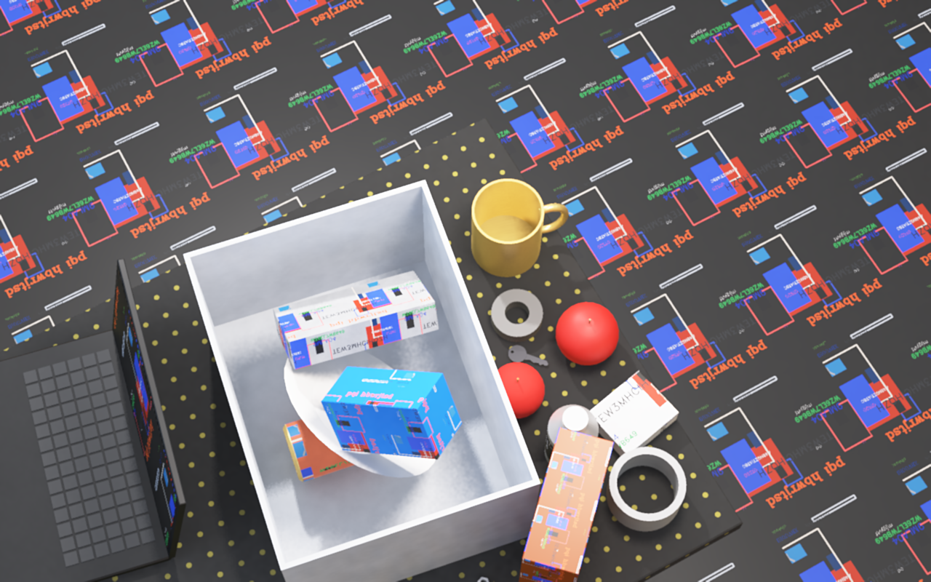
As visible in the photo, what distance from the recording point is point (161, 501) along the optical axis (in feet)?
6.572

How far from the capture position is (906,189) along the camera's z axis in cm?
327.1

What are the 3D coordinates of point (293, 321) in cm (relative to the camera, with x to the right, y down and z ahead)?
(-20.5, 3.7, 198.9)

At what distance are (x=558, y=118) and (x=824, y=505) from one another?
3.021 feet

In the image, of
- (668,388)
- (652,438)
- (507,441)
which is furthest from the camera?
(668,388)

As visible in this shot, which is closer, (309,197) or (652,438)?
(652,438)

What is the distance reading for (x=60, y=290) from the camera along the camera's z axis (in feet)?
10.424

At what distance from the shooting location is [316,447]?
2.025m

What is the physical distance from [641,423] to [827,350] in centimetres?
114.6

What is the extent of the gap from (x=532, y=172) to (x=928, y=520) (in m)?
0.993

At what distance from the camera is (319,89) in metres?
3.354

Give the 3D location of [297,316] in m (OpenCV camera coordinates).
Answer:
(-0.202, 0.030, 2.000)

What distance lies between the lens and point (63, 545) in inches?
80.26

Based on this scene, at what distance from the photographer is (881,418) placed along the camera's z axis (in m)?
3.082

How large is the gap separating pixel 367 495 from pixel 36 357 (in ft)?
1.520

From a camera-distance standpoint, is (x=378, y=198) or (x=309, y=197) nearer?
(x=378, y=198)

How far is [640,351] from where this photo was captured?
3.133m

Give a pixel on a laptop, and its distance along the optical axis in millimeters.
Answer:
[86,457], 2083 millimeters
